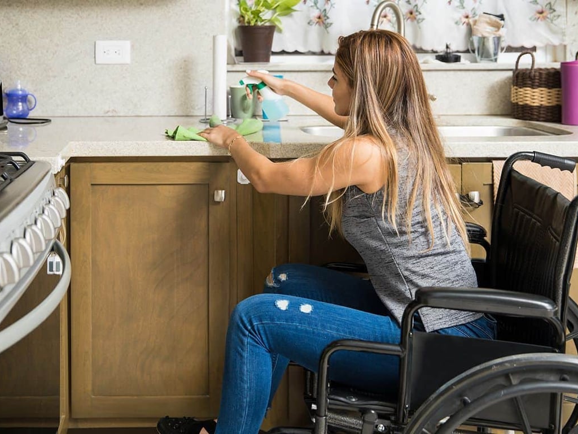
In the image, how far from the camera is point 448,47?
2.91m

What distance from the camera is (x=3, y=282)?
103 centimetres

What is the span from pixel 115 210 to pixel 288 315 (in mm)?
752

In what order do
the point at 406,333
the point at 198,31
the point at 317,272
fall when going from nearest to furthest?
the point at 406,333, the point at 317,272, the point at 198,31

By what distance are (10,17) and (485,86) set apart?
162cm

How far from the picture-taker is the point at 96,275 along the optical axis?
2223 mm

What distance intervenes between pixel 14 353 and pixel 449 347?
31.7 inches

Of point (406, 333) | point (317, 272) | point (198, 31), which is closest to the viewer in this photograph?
point (406, 333)

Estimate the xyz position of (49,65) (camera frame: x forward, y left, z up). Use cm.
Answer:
(273, 80, 51)

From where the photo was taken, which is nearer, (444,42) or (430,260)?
(430,260)

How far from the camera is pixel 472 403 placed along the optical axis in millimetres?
1410

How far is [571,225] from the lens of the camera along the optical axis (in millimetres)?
1470

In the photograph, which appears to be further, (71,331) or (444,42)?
(444,42)

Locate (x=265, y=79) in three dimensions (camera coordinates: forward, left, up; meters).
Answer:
(2.35, 0.07, 0.40)

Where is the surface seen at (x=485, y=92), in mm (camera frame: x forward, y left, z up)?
(2823, -678, 430)

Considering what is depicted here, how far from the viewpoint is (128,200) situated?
2.19 metres

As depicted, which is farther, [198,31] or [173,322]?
[198,31]

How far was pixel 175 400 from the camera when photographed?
2.28m

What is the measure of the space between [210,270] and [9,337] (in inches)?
45.0

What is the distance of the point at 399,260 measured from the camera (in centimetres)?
172

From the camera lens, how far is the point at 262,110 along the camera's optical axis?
2.65m

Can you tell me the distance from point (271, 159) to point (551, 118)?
0.99 meters

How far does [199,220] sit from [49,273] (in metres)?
0.82
